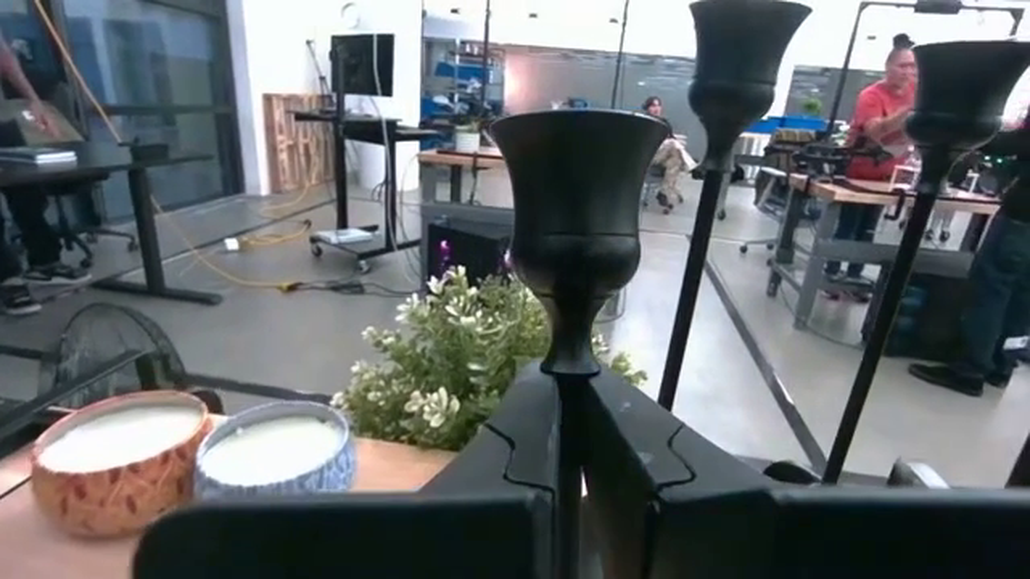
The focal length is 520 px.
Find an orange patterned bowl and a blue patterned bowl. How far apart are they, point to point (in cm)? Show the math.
Orange patterned bowl: at (116, 452), depth ≈ 20.4 cm
Blue patterned bowl: at (277, 452), depth ≈ 21.5 cm
Offset in the image plane ≈ 5.9 cm
Depth offset = 21.5 - 20.4 = 1.1 cm
Total distance = sqrt(offset in the image plane^2 + depth offset^2) = sqrt(5.9^2 + 1.1^2) = 6.0 cm
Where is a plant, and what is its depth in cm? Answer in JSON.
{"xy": [420, 399], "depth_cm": 26.3}
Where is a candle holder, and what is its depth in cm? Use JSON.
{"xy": [745, 29], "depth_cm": 13.8}
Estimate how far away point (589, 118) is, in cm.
8.6
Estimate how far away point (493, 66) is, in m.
4.91
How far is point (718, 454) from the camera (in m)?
0.07
